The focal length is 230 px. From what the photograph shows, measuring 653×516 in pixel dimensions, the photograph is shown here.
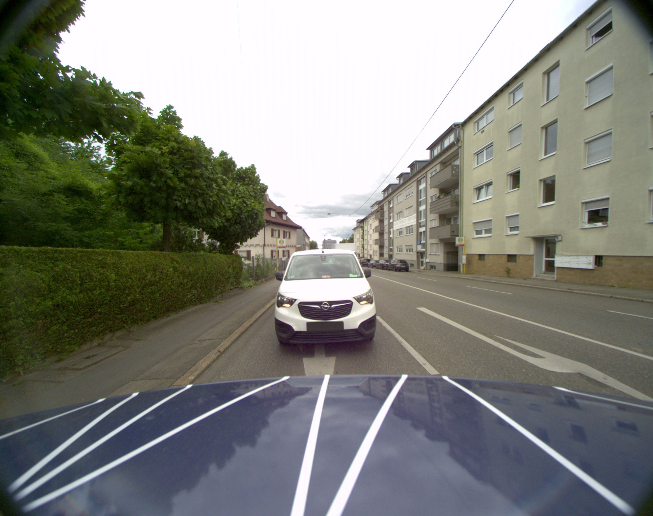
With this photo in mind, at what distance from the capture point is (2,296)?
8.72ft

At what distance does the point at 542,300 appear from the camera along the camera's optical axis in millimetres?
8631

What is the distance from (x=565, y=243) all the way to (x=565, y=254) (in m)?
0.60

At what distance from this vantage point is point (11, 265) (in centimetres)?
285

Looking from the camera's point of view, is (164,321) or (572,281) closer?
(164,321)

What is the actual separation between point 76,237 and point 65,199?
52.1 inches

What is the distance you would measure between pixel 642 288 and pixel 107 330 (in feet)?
57.2

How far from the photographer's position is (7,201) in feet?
21.4

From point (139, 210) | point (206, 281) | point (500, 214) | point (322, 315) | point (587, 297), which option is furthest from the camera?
point (500, 214)

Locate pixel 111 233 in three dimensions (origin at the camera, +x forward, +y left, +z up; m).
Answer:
(8.56, 8.06, 1.00)

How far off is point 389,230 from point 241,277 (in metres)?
36.4

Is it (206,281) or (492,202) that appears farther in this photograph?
(492,202)

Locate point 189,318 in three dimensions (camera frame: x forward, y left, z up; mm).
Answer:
(6196, 3751, -1573)

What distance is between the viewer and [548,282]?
1300cm

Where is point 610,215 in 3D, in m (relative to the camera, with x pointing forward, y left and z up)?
(10.23, -12.61, 2.03)

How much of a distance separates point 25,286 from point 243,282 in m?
9.45

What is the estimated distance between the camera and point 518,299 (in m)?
8.73

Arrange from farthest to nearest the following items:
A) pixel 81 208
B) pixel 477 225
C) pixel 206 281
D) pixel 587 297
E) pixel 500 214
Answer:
1. pixel 477 225
2. pixel 500 214
3. pixel 587 297
4. pixel 81 208
5. pixel 206 281

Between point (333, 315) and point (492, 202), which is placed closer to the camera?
point (333, 315)

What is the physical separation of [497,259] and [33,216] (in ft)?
76.8

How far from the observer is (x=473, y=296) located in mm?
9363

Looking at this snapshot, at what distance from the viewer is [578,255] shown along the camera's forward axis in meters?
11.5

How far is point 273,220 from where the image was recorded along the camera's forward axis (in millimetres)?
30585
